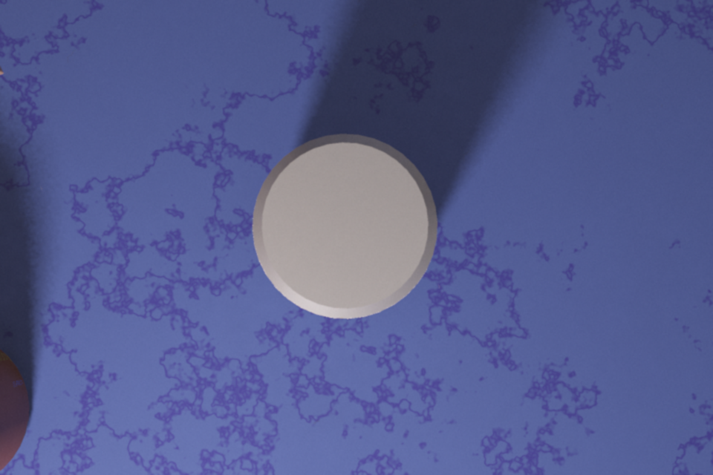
Query: Need depth of the can at column 344, row 225 from the camera.
Result: 452mm.
Query: Estimate the distance between the camera and the spot at column 272, row 199.
Result: The spot at column 272, row 199 sits about 452mm away.
Query: Which one is closer to the lens, the spot at column 263, row 186 or the spot at column 426, row 286, in this image?
Result: The spot at column 263, row 186 sits closer.
Query: Is the spot at column 310, row 365 less than 900mm from the camera? True or false?
Result: True.
Query: How far away from the viewer does the spot at column 638, row 246 sit?
Result: Depth: 564mm.
Query: Could you work out the distance between the can at column 344, row 225 and the spot at column 310, row 365?
Result: Close to 128mm.
